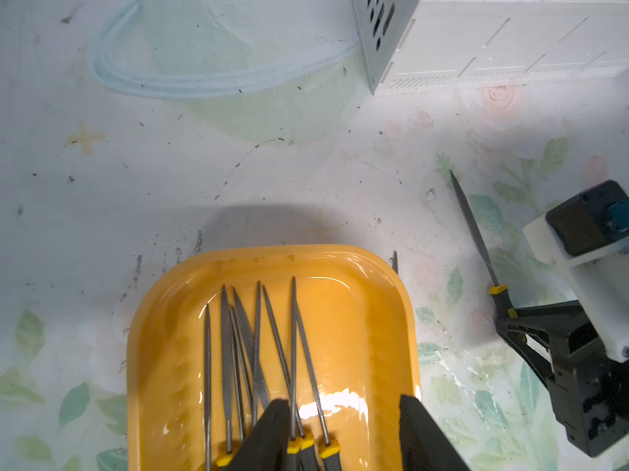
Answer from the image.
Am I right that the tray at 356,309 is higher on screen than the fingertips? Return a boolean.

true

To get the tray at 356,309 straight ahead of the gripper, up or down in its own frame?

down

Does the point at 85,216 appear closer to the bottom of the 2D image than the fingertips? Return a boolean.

false

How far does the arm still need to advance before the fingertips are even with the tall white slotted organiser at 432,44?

19 cm

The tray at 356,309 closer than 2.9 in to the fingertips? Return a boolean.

false

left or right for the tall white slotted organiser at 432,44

right

